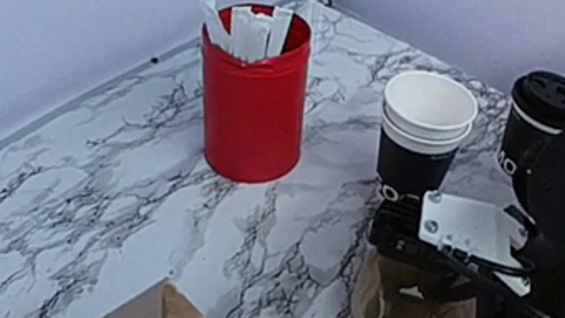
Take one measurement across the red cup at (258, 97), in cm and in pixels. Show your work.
Actual size ≈ 9.6 cm
Endpoints: (204, 97), (304, 97)
Size in pixels = 304 - 204 = 100 px
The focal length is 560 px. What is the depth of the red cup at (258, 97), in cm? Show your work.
Depth = focal length · actual size / size in pixels = 560 · 9.6 / 100 = 53.8 cm
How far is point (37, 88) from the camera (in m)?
0.61
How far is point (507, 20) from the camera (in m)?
0.75
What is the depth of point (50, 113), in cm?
62.6
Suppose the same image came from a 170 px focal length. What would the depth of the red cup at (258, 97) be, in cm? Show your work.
Depth = focal length · actual size / size in pixels = 170 · 9.6 / 100 = 16.3 cm
